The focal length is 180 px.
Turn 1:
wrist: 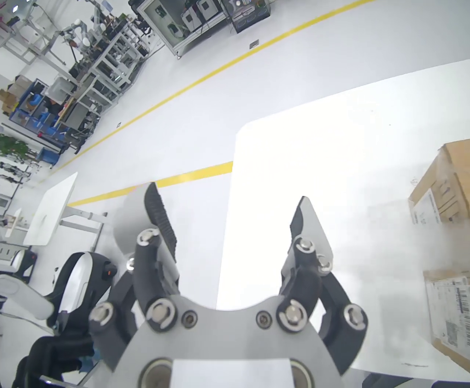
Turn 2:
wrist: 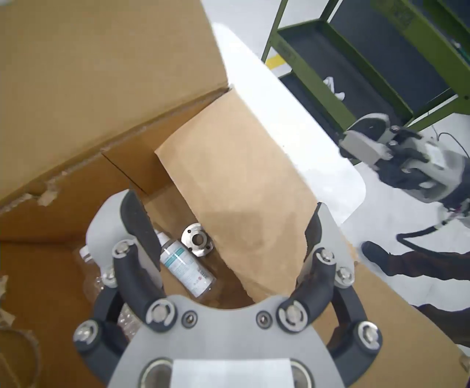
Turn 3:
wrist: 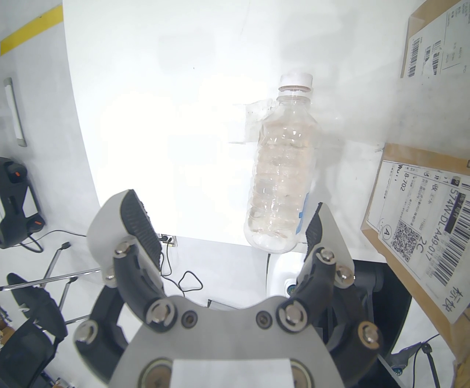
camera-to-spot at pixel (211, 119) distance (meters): 0.2
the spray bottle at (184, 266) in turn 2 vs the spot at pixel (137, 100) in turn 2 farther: spray bottle at (184, 266) in turn 2
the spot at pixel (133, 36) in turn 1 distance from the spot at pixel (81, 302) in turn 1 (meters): 5.3
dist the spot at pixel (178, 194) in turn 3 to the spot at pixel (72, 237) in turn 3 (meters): 1.6
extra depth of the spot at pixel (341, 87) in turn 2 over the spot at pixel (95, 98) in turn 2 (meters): 0.6
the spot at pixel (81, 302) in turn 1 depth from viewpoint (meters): 1.3
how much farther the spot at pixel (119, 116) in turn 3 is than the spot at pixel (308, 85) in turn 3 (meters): 0.1
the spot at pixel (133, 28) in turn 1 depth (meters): 3.8
